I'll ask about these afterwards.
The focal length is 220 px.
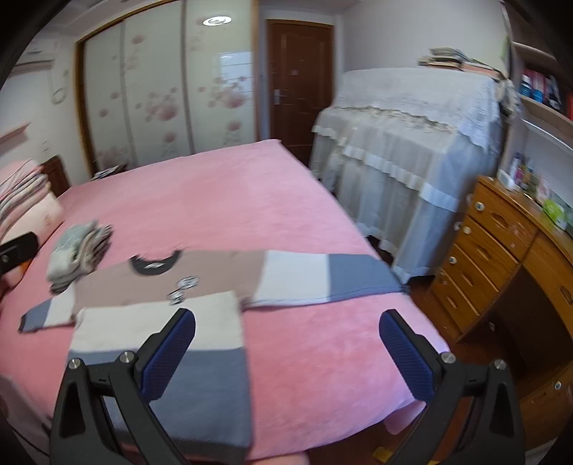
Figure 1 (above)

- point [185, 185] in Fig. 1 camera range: 94.3 centimetres
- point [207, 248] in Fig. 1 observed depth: 55.5 centimetres
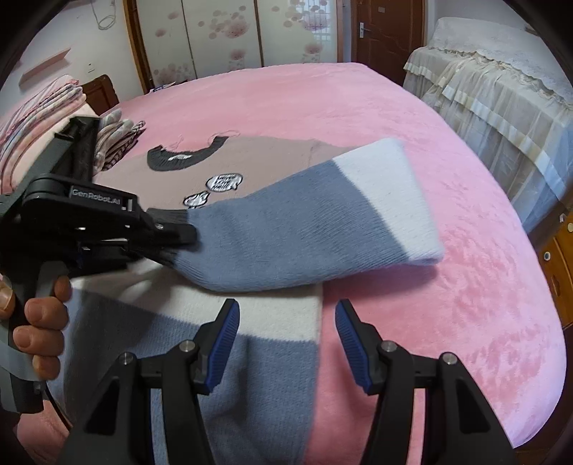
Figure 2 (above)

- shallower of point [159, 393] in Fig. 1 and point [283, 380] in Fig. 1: point [159, 393] in Fig. 1
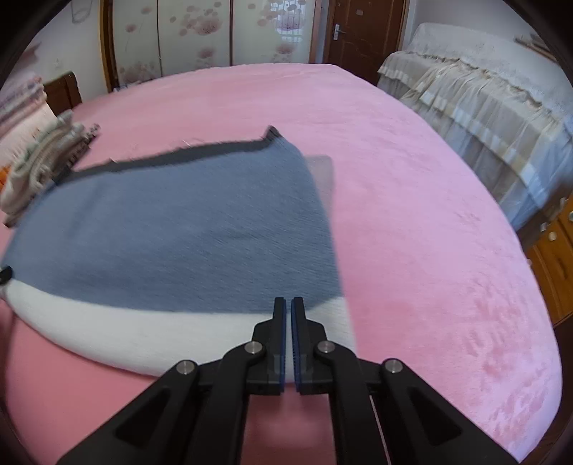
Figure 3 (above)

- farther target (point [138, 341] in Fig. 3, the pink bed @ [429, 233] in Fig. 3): the pink bed @ [429, 233] in Fig. 3
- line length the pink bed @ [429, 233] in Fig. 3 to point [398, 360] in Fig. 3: 16.1 centimetres
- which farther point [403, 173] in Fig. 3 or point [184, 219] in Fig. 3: point [403, 173] in Fig. 3
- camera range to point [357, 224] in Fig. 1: 134.9 centimetres
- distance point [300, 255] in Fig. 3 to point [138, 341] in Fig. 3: 12.1 centimetres
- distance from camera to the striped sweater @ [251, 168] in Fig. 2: 26.7 centimetres
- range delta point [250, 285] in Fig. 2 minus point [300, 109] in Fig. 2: -23.8 centimetres
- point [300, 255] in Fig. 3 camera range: 14.4 centimetres
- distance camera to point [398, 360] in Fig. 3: 6.5 centimetres
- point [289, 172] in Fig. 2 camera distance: 25.3 centimetres
